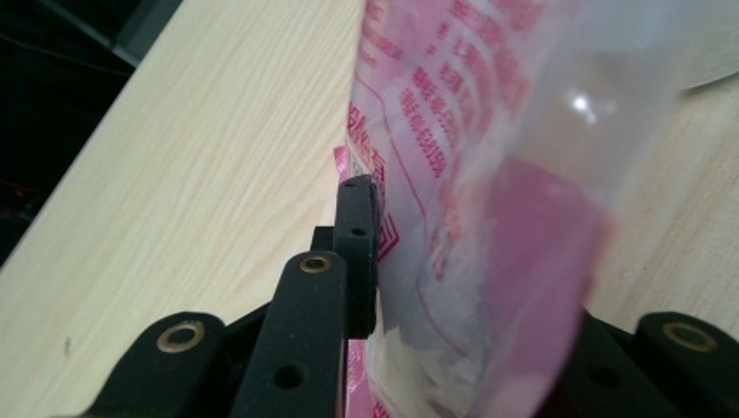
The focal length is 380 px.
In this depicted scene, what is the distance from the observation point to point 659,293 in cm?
11.2

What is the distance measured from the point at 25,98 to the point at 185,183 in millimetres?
1507

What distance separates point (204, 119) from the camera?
29.3cm

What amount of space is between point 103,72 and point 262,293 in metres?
1.602

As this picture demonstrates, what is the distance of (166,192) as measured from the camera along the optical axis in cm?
28.3

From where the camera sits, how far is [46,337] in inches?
11.75

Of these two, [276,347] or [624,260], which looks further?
[624,260]

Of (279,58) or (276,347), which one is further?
(279,58)

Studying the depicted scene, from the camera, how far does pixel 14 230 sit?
3.812 ft

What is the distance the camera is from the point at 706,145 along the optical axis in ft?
0.389

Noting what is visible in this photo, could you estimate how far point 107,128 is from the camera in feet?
1.302

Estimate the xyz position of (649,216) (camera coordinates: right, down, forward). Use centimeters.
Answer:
(9.0, 0.2, 12.0)

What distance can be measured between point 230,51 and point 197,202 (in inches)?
5.44

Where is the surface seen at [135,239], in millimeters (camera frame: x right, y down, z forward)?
(-176, 23, 282)

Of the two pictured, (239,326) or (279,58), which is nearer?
(239,326)

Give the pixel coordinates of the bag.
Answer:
(487, 131)

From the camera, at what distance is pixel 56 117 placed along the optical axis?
4.501ft

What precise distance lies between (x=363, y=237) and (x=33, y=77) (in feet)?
5.629
